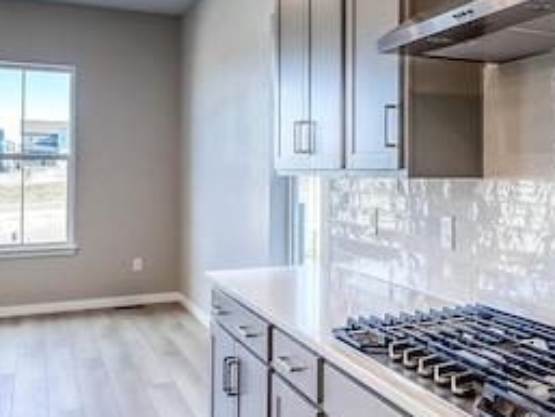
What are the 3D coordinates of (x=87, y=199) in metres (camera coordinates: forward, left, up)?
(6.91, 1.76, 0.11)

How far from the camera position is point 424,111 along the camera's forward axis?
2.09 m

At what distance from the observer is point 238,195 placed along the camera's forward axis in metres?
5.07

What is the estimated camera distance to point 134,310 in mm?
6851

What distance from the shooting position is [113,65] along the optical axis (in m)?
6.89

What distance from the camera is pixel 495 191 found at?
212cm

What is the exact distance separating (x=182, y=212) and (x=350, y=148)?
480cm

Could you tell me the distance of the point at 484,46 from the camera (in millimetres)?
1809

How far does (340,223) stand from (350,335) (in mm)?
1510

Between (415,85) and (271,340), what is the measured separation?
988mm

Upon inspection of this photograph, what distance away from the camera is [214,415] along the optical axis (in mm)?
3099

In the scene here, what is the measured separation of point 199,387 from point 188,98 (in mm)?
3187

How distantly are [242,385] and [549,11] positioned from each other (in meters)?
1.84

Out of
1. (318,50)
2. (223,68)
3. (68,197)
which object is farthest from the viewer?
(68,197)

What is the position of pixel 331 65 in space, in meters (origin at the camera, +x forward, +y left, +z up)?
(2.53, -0.22, 0.55)

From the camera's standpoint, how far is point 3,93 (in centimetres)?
666

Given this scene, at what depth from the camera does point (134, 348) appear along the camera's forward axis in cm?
544

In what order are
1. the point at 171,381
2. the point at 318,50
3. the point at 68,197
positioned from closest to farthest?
the point at 318,50
the point at 171,381
the point at 68,197

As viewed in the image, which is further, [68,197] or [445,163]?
[68,197]

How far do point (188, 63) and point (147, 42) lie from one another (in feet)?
1.82

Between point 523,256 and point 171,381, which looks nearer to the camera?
point 523,256

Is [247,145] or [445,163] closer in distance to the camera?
[445,163]

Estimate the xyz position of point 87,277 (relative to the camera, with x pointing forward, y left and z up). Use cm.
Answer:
(695, 175, -64)
